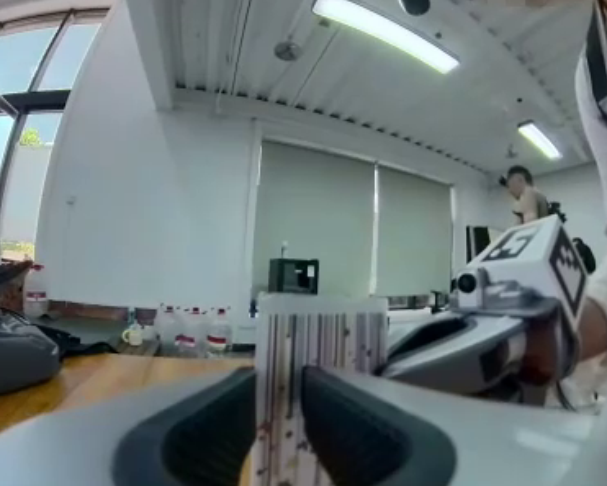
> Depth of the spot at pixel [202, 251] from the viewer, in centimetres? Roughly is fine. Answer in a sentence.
The distance between the lens and the spot at pixel [202, 251] is 249 cm.
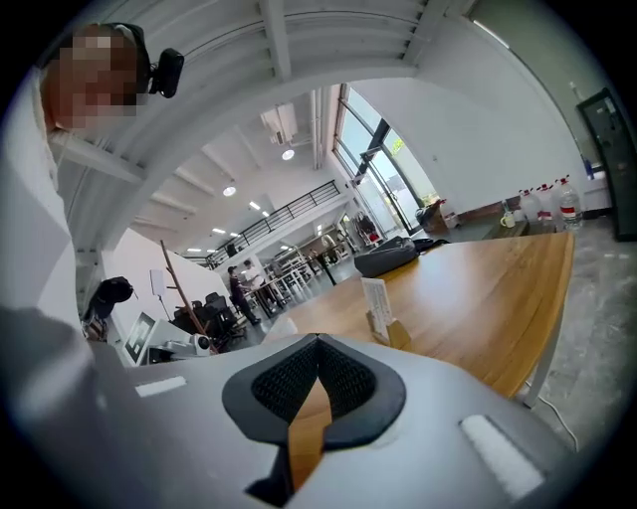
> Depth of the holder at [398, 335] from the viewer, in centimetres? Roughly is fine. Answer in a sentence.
The distance between the lens and the holder at [398, 335] is 25 cm.
